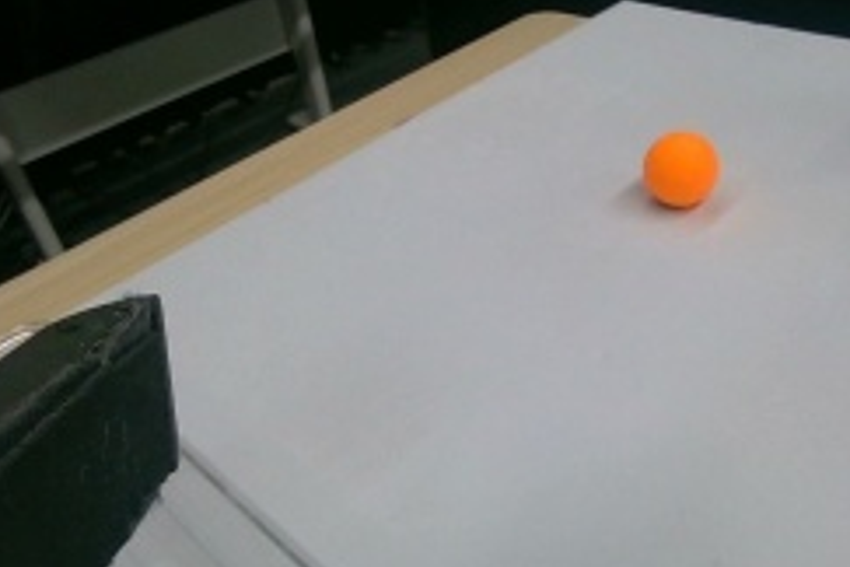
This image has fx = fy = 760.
How wide is the orange ball, for grasping purposes?
Options: 0.213 m | 0.121 m | 0.068 m | 0.039 m
0.039 m
what depth is the orange ball at
Options: 0.281 m | 0.197 m | 0.401 m
0.401 m
